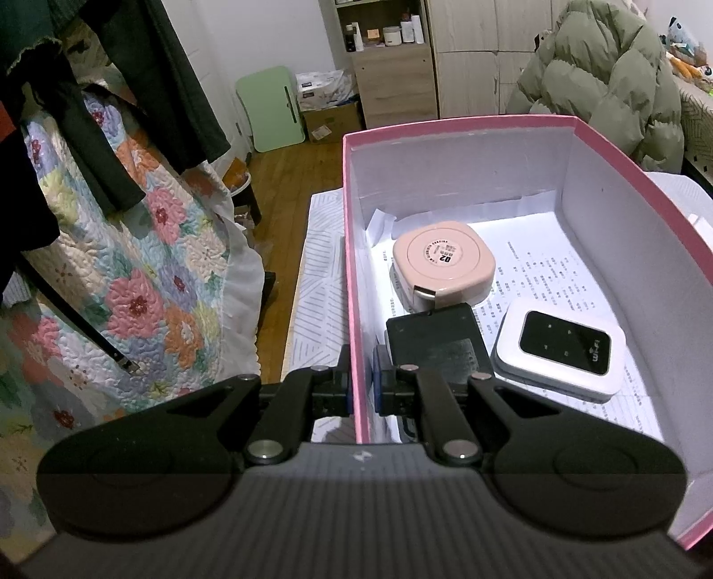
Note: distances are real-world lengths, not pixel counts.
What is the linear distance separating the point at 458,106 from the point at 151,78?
168.1 centimetres

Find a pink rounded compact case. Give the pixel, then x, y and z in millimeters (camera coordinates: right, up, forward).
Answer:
(444, 267), at (61, 5, 232)

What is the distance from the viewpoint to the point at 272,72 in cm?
181.1

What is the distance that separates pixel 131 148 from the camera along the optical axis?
680 millimetres

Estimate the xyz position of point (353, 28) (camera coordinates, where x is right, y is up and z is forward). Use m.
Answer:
(-0.030, 1.371, 1.475)

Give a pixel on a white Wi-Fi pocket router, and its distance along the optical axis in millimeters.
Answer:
(562, 350), 187 millimeters

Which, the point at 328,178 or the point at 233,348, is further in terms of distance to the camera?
the point at 328,178

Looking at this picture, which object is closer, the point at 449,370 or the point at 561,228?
the point at 449,370

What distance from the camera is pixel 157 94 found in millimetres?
569

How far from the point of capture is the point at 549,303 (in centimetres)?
20.9

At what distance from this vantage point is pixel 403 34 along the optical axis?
1489 mm

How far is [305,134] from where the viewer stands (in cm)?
214.8

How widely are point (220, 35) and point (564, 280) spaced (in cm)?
229.6

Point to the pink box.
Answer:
(357, 276)

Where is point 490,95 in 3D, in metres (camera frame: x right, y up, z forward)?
(0.775, 1.061, 1.648)

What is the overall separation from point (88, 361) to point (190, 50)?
1714 mm

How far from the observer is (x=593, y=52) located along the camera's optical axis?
59.6 cm

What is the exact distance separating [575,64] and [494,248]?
0.915 metres

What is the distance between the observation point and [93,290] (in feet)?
1.600

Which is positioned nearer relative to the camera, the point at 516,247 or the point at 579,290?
the point at 579,290
